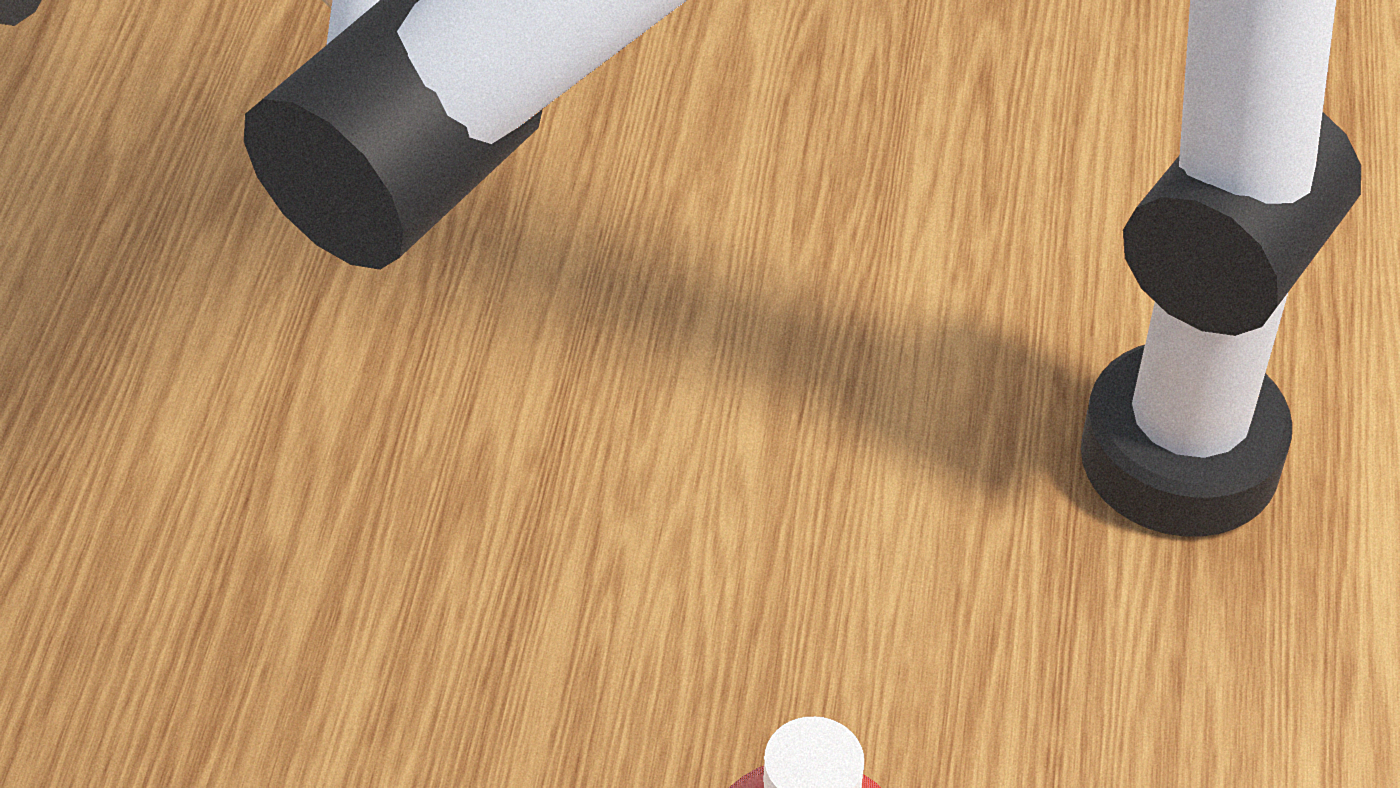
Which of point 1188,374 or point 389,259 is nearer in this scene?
point 389,259

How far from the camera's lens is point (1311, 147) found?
875 millimetres

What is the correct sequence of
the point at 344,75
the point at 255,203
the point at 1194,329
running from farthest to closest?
the point at 255,203 → the point at 1194,329 → the point at 344,75

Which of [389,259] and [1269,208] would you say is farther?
[1269,208]

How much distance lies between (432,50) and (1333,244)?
53.5 centimetres

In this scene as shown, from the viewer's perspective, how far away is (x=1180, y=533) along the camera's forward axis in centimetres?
100.7

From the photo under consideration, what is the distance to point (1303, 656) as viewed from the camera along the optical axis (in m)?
0.976

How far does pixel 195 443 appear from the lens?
1.042 m

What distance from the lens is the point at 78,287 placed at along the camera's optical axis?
43.23 inches

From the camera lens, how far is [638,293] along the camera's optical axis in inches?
43.19

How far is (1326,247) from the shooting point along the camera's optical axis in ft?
3.663

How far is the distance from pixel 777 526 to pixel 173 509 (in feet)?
0.829

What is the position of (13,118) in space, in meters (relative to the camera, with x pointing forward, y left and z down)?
(1.166, 0.328, -0.132)

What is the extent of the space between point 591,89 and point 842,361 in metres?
0.207

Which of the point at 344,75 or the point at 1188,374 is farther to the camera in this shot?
the point at 1188,374

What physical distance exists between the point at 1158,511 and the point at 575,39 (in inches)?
15.06

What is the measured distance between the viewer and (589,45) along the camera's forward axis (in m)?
0.735

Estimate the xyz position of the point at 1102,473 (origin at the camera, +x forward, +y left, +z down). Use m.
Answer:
(1.011, -0.167, 0.033)

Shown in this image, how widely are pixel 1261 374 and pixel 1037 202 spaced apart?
7.71 inches

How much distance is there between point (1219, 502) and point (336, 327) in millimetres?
391

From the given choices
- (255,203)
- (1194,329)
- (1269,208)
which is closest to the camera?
(1269,208)

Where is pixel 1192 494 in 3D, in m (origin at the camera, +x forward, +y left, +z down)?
(0.987, -0.199, 0.041)

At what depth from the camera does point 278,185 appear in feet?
2.495
